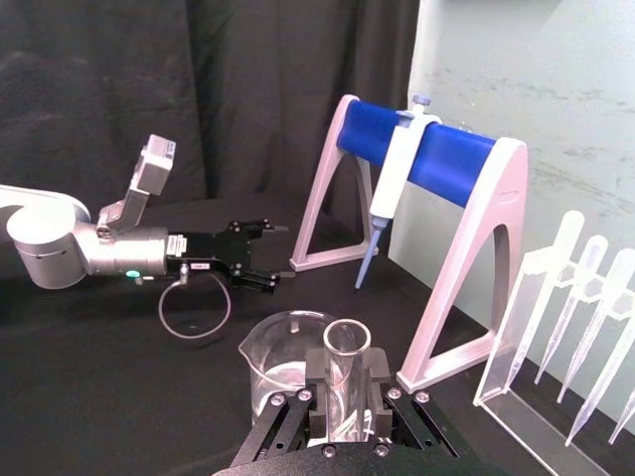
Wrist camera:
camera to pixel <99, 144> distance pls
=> ~29.5in
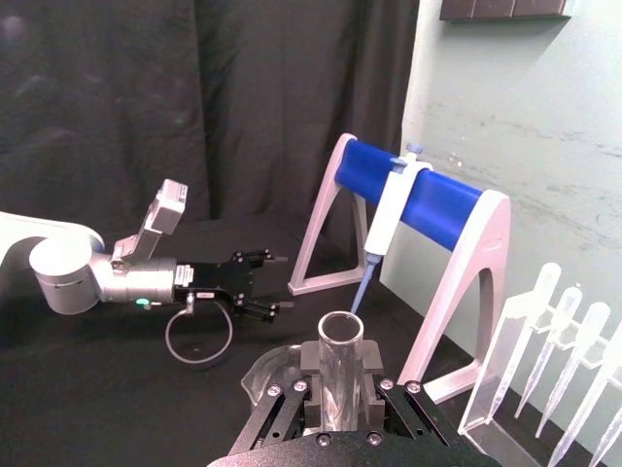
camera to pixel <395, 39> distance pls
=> ~33.6in
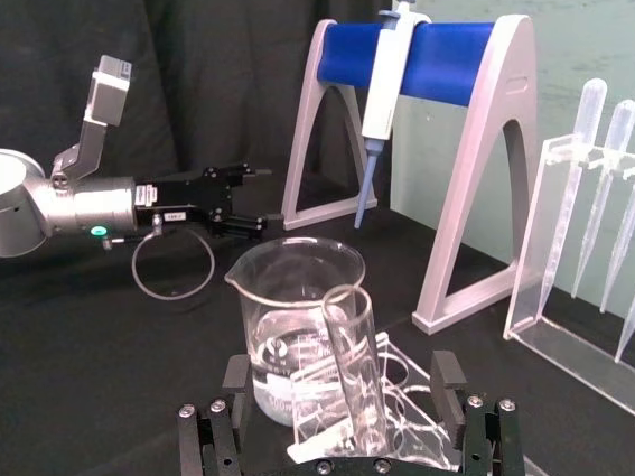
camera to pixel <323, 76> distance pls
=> ~22.1in
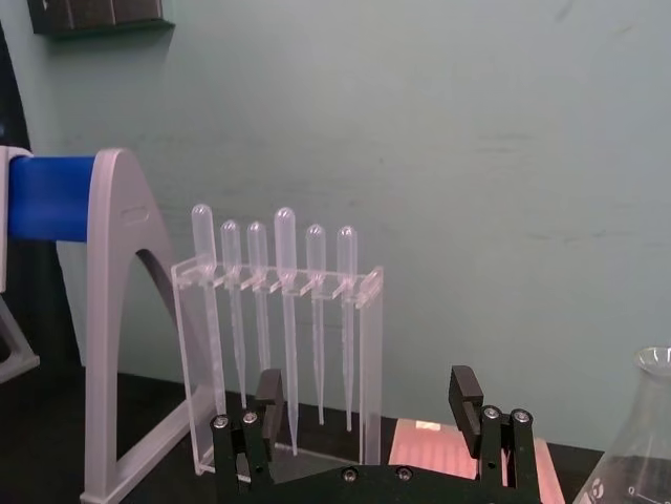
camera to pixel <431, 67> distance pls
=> ~23.1in
